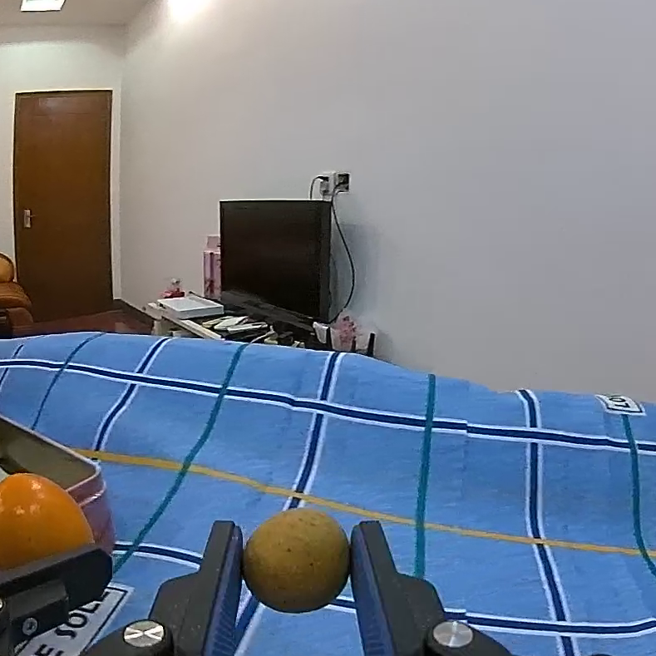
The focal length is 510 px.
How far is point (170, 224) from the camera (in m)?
3.107
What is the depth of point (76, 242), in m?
3.957
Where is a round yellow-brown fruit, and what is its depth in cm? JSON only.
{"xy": [297, 570], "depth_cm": 11.0}
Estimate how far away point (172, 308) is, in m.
2.296
